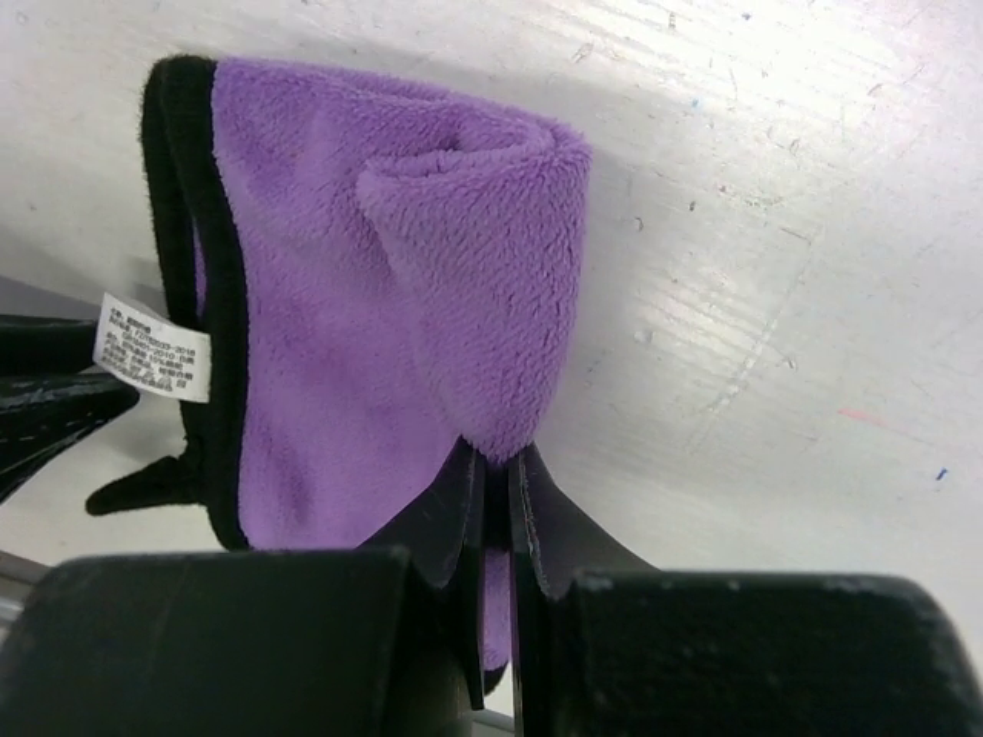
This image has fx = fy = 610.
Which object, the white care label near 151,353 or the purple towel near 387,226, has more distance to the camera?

white care label

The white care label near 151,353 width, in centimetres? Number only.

2.0

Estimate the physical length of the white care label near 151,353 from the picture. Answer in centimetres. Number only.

3.1

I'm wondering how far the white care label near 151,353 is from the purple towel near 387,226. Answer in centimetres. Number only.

8.8

